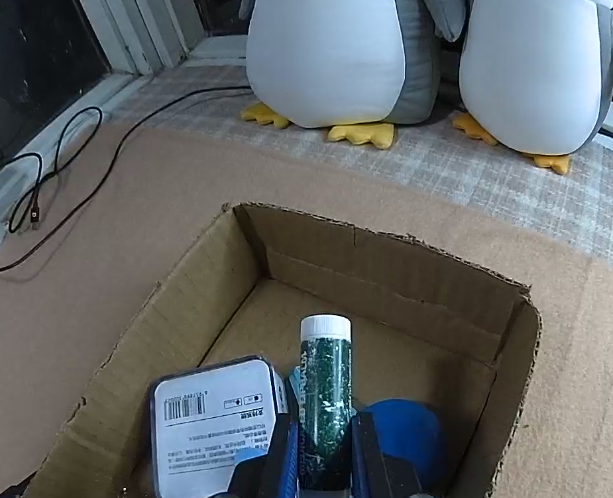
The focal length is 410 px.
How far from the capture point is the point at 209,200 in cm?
32.9

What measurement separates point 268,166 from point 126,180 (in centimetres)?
15.3

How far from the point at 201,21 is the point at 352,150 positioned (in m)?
0.384

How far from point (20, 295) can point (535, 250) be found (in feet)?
1.405

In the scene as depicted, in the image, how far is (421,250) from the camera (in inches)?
6.95

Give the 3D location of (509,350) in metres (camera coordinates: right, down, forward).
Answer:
(0.094, 0.044, 0.168)

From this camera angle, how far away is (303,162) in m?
0.337

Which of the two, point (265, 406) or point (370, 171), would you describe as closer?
point (265, 406)

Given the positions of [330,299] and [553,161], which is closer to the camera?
[330,299]

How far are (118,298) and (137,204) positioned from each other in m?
0.102

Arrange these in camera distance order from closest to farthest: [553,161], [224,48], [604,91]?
1. [604,91]
2. [553,161]
3. [224,48]

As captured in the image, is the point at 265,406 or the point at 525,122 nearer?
the point at 265,406

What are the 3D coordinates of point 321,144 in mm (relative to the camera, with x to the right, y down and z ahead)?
(13, -91, 349)

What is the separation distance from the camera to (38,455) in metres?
0.212

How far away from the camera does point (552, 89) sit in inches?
9.31

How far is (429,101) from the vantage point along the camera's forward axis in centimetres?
32.5

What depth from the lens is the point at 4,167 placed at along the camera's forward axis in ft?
1.463

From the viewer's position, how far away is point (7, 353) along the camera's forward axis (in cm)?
27.6

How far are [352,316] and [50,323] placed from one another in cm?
24.4

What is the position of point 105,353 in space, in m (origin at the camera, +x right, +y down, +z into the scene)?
(-0.141, 0.067, 0.253)

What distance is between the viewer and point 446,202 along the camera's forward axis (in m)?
0.281

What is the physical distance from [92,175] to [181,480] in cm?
36.0

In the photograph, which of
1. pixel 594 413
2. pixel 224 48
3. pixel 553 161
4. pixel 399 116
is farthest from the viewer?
pixel 224 48
